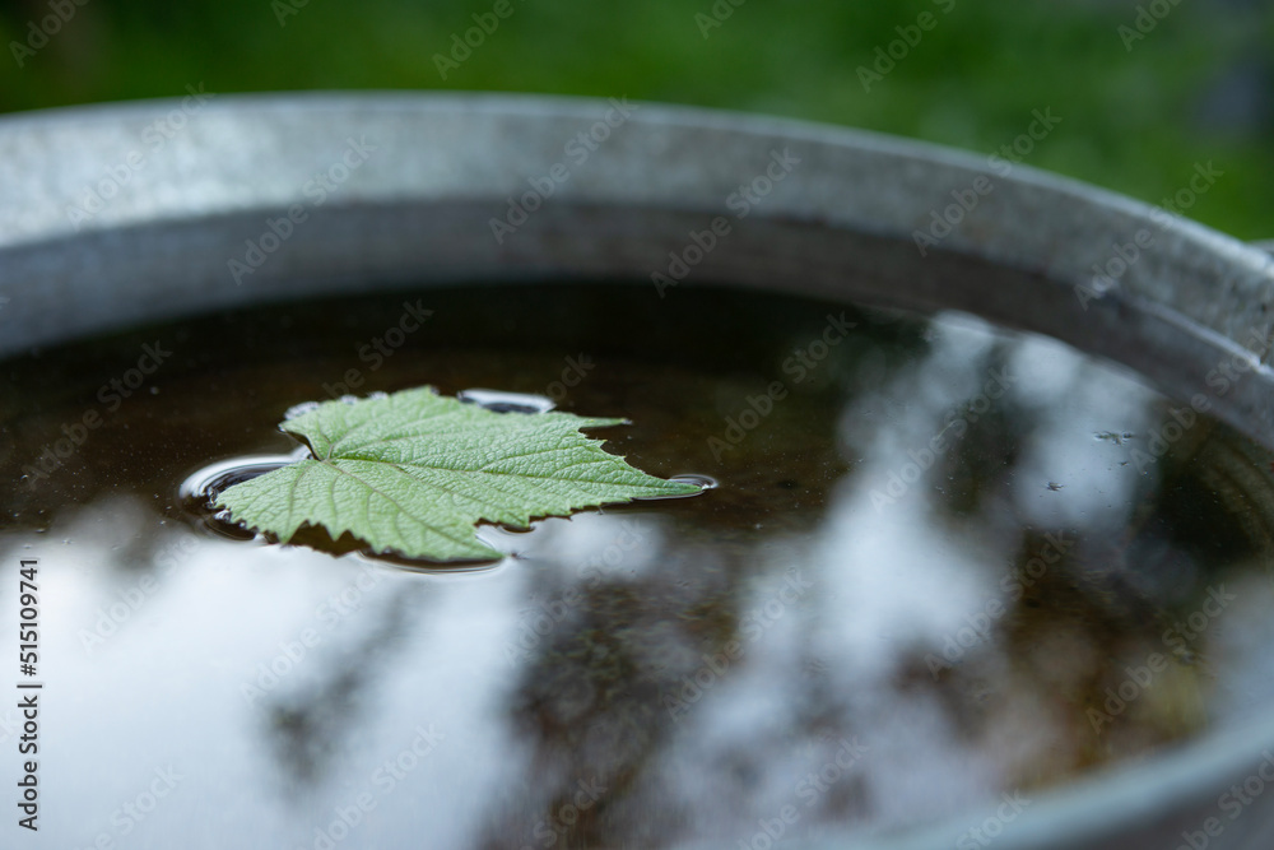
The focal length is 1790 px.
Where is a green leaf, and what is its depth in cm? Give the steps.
Pixel: (435, 474)
Opposite edges: (217, 501), (694, 486)
Apparent span = √((694 - 217)² + (501 - 486)²) = 477 px
Physical span ≈ 9.0 cm
Depth = focal length · physical span / apparent span = 1790 · 9.0 / 477 = 33.8 cm
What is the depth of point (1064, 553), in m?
0.323
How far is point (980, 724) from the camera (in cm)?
28.6
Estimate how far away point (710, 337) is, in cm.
40.9
